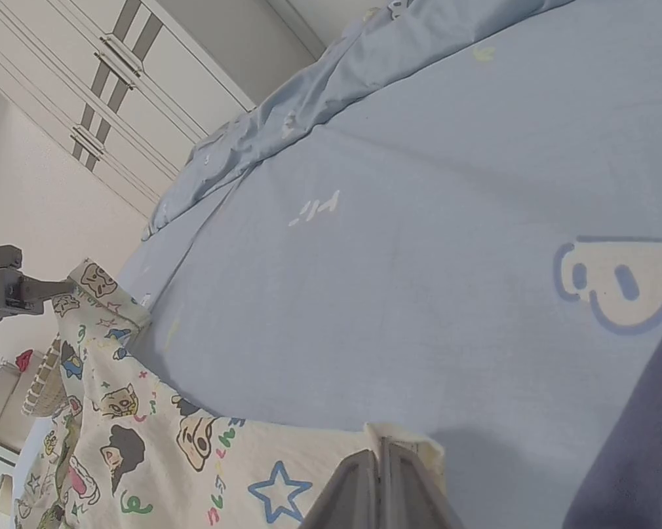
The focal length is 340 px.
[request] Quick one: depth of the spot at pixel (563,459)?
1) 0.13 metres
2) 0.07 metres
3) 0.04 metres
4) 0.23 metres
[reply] 2
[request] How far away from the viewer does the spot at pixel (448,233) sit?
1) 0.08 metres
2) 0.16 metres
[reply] 2
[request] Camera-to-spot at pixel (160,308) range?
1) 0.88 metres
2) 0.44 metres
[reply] 2
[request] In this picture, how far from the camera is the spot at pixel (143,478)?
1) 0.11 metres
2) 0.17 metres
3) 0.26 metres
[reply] 2
